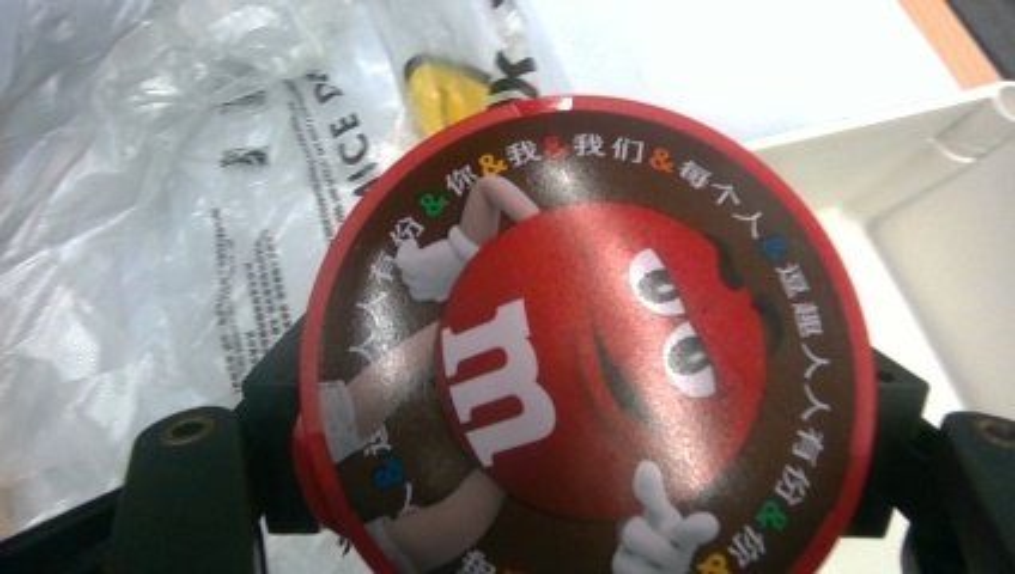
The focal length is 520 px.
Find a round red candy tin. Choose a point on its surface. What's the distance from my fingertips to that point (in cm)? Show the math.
Where the fingertips would meet: at (547, 316), depth ≈ 11.2 cm
Round red candy tin: at (587, 376), depth ≈ 5.0 cm
Forward = object depth − fingertip depth = 5.0 − 11.2 = -6.2 cm
Right of the fingertips ≈ -0.1 cm
Down from the fingertips ≈ 0.2 cm
Total distance = √(forward² + right² + down²) = √((-6.2)² + (-0.1)² + 0.2²) = 6.2 cm
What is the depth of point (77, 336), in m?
0.173
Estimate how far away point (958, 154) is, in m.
0.216
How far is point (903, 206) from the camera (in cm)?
24.7
